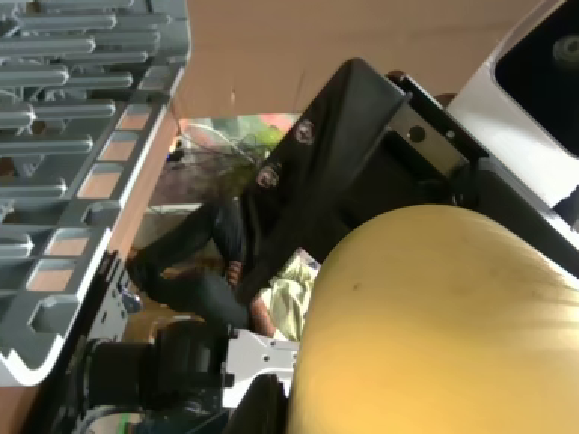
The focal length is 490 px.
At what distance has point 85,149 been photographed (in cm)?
35.8

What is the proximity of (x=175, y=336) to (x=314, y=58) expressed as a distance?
54.6 centimetres

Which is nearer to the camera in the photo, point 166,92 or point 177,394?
point 177,394

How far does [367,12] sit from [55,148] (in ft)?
1.916

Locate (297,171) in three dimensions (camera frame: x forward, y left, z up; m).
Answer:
(0.151, -0.003, 0.014)

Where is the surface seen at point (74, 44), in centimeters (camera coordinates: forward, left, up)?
(36.3, 15.9, 12.8)

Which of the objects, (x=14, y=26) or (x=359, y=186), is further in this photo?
(x=14, y=26)

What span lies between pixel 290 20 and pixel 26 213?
564mm

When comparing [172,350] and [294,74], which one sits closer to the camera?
[172,350]

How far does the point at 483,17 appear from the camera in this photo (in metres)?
0.772

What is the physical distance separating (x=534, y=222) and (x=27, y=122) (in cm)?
26.5

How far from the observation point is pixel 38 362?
0.265 m

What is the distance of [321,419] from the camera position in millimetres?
70

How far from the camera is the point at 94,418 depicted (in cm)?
47.0

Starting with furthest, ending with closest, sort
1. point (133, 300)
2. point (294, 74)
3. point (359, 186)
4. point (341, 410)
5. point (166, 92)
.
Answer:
point (294, 74) → point (133, 300) → point (166, 92) → point (359, 186) → point (341, 410)

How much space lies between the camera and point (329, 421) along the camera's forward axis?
6.7 cm

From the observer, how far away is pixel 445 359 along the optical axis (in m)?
0.064

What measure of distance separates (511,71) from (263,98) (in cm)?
74.8

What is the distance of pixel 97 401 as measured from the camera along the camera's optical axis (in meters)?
0.462

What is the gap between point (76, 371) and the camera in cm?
44.7

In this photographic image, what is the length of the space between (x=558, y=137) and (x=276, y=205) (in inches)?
3.39

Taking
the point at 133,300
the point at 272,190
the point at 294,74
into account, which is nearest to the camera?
the point at 272,190

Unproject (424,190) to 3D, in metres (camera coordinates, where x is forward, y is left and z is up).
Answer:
(0.174, -0.048, 0.009)
